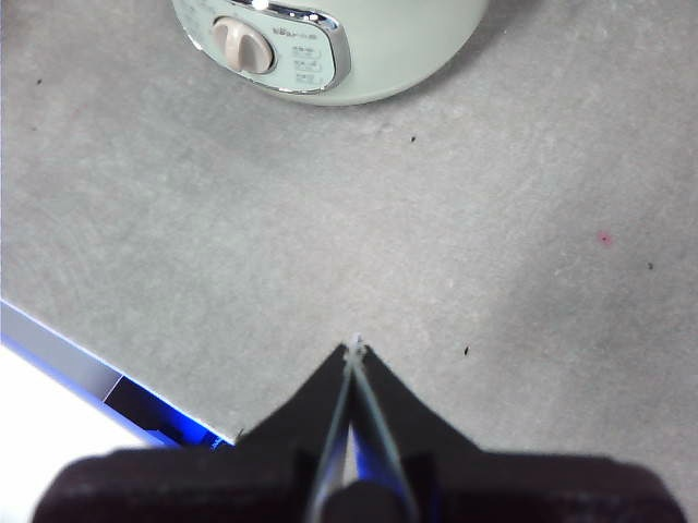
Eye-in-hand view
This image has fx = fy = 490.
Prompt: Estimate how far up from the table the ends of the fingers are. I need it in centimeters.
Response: Roughly 22 cm

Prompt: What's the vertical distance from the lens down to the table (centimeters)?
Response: Roughly 35 cm

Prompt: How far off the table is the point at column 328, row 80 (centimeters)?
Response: Roughly 7 cm

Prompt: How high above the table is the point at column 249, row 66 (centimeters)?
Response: Roughly 7 cm

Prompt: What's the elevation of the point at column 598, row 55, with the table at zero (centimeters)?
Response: Roughly 0 cm

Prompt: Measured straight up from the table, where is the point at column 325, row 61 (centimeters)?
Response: Roughly 8 cm

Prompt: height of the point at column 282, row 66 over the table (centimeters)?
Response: Roughly 7 cm

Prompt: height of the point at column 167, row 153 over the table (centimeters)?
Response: Roughly 0 cm

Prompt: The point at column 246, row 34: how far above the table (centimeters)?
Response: Roughly 10 cm

